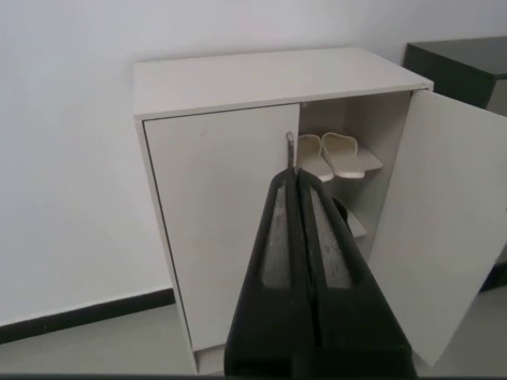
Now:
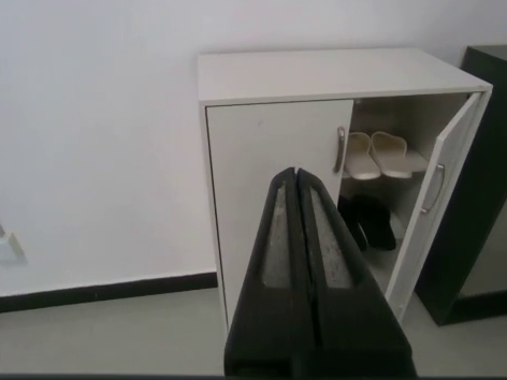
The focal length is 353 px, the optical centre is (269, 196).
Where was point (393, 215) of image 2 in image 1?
[351, 214]
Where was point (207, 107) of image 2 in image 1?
[145, 121]
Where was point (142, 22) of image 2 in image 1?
[68, 29]
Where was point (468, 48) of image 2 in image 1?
[408, 45]
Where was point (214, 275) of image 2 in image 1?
[170, 291]
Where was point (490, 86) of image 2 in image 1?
[431, 83]
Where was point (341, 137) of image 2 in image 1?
[290, 142]
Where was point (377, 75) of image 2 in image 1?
[322, 77]
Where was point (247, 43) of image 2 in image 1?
[187, 48]
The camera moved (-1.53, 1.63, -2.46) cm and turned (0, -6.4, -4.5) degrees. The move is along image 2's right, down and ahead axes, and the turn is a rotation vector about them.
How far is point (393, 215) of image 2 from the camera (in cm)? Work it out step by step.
Match in image 1: (351, 214)
Lens distortion: small
Without the rotation = (351, 214) rotated by (0, 6.4, 4.5) degrees = (392, 223)
Parallax in y = 223 - 215 = 8 px, too small to triangulate
Estimated depth ≈ 92.4 cm
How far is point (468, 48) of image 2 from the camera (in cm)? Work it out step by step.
Match in image 1: (408, 45)
Lens distortion: small
Without the rotation = (408, 45) rotated by (0, 6.4, 4.5) degrees = (468, 50)
Parallax in y = 50 - 48 = 2 px, too small to triangulate
Estimated depth ≈ 80.4 cm
